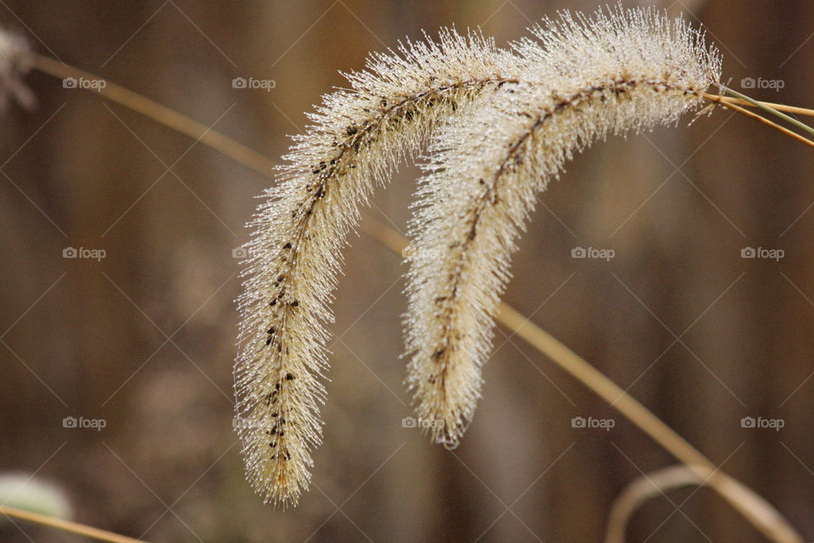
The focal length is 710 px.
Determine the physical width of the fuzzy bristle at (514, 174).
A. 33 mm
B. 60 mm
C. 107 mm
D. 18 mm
D.
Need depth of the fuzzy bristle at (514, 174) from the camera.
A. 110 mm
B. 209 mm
A.
